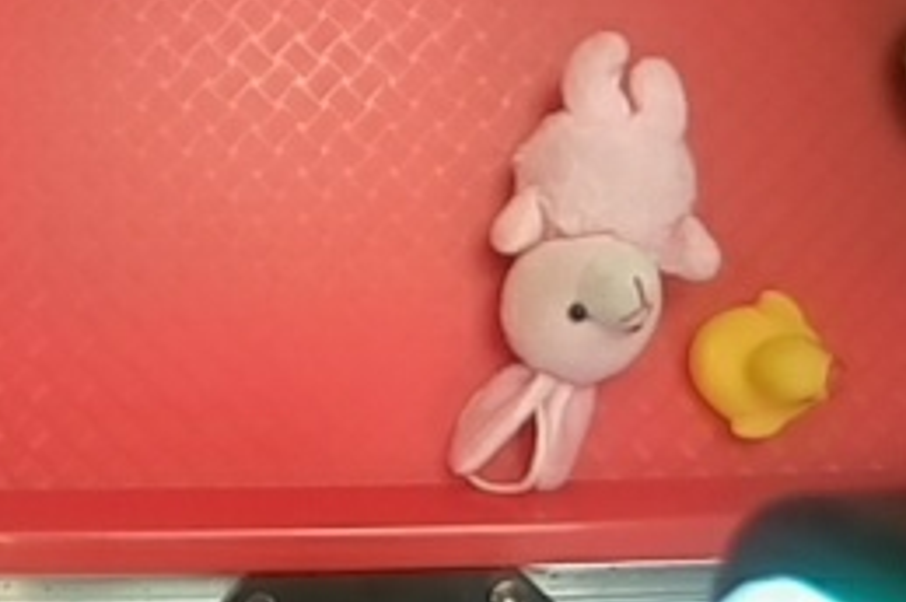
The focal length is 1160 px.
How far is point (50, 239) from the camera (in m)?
0.308
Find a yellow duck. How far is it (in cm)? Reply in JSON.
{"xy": [757, 355], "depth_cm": 29.4}
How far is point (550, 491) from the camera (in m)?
0.301
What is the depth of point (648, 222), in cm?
27.9
